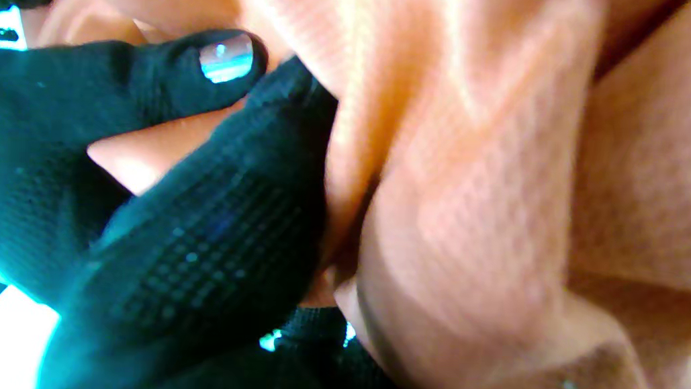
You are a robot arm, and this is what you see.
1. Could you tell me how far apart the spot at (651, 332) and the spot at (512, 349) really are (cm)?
2.7 cm
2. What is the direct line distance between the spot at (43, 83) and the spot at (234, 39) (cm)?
5.3 cm
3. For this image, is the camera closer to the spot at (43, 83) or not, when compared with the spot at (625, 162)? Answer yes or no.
no
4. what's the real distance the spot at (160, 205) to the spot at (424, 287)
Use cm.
4.5 cm
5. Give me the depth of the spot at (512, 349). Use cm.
5.5 cm
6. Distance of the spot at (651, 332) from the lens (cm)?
5.9 cm
